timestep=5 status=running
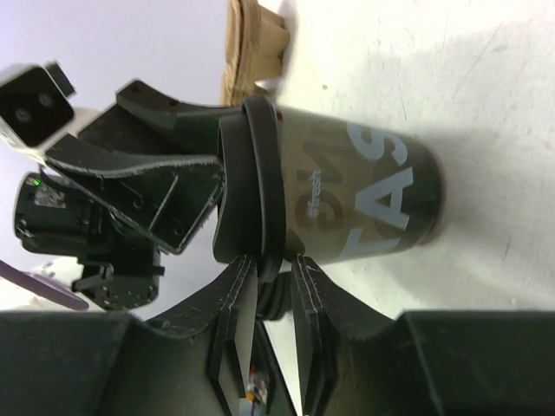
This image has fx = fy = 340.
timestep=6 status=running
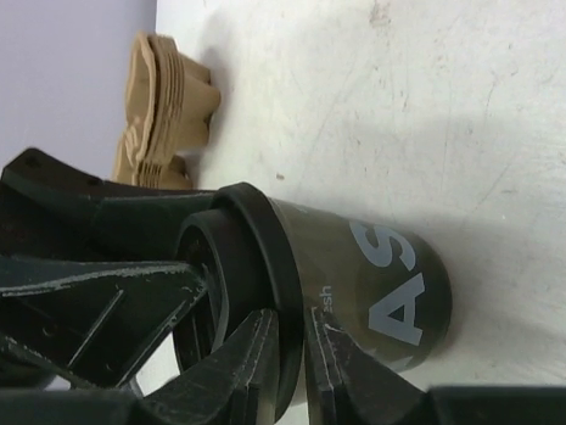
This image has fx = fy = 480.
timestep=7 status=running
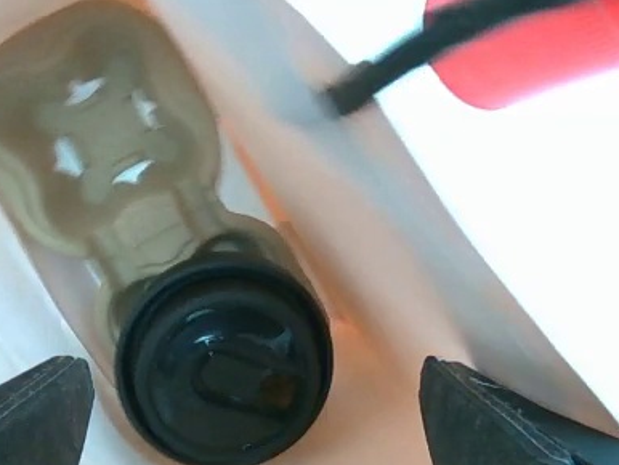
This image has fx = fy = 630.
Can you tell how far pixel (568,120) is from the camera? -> 0.500 metres
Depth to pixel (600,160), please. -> 0.514 metres
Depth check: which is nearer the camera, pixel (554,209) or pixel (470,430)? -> pixel (470,430)
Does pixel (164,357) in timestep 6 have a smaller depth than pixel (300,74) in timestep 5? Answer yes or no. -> no
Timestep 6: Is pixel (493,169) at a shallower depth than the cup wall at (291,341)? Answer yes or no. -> no
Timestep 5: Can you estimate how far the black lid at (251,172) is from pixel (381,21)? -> 0.164 metres
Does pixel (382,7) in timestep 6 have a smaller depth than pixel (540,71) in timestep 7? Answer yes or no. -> yes
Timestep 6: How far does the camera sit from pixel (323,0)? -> 0.306 metres
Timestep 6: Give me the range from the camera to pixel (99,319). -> 0.195 metres
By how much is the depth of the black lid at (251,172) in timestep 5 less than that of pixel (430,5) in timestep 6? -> 0.089 metres
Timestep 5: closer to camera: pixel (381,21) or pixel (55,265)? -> pixel (381,21)
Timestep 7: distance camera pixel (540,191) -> 0.486 metres
